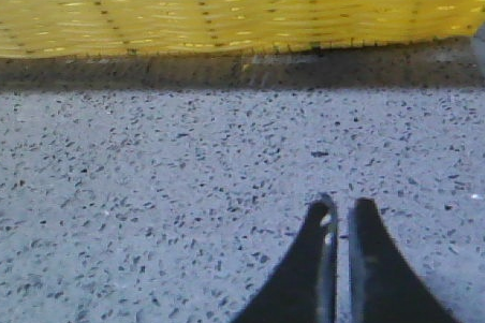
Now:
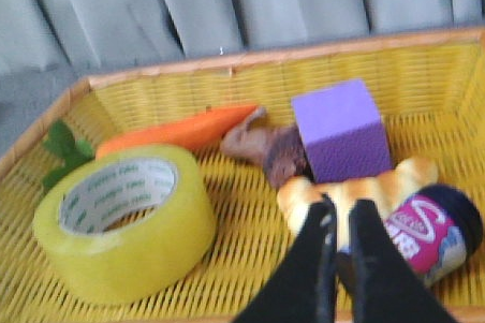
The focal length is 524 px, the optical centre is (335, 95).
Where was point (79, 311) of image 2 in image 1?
out of view
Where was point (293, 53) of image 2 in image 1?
out of view
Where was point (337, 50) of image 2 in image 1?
out of view
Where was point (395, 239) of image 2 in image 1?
out of view
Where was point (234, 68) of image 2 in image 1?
out of view
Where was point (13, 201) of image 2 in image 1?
out of view
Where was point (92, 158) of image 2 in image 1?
out of view
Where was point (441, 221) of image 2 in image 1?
out of view
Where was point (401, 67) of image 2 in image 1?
out of view
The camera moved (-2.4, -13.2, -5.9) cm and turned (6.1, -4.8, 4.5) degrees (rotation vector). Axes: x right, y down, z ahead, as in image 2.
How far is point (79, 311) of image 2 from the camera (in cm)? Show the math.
In image 1: out of view, so can't triangulate
Depth by eye ≈ 34.8 cm
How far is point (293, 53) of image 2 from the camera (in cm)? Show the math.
In image 1: out of view, so can't triangulate
Depth by eye ≈ 47.8 cm
